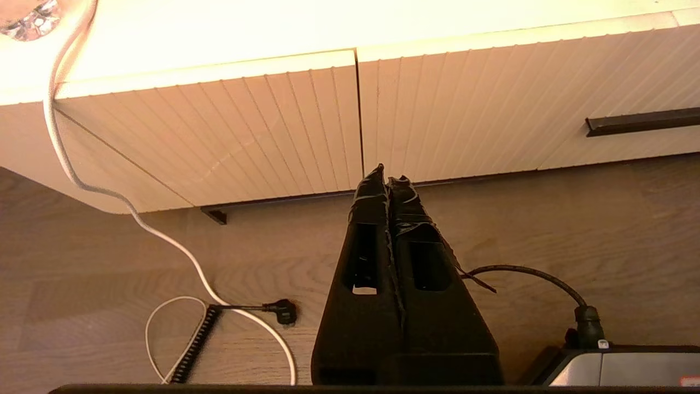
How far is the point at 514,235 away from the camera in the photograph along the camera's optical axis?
2.325ft

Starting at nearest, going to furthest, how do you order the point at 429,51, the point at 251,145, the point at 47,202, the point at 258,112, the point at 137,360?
the point at 429,51
the point at 258,112
the point at 251,145
the point at 137,360
the point at 47,202

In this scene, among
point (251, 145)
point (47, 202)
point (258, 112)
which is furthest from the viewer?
point (47, 202)

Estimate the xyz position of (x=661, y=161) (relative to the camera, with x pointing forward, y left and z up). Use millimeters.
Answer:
(739, -660, 87)

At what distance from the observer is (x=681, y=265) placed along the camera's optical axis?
2.166 feet

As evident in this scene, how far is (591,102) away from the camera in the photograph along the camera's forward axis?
42.5 cm

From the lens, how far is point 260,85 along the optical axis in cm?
34.8

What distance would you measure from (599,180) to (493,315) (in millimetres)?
371

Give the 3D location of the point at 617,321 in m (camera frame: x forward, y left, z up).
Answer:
(0.634, -0.486, -0.216)

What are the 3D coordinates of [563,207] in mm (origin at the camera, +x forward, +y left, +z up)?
(720, -437, -10)

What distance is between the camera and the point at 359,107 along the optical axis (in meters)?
0.400

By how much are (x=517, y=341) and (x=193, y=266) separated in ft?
2.248

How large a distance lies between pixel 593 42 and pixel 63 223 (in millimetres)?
1095

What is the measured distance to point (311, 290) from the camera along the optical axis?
29.19 inches

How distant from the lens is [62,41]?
0.350m

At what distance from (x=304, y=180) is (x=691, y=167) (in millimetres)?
804

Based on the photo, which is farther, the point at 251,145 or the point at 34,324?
the point at 34,324

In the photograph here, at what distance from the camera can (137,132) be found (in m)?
0.401

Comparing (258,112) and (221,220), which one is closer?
(258,112)

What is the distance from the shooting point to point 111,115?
0.368 metres

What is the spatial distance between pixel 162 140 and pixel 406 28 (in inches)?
11.96

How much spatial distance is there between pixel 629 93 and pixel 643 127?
0.250 feet

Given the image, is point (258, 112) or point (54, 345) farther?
point (54, 345)
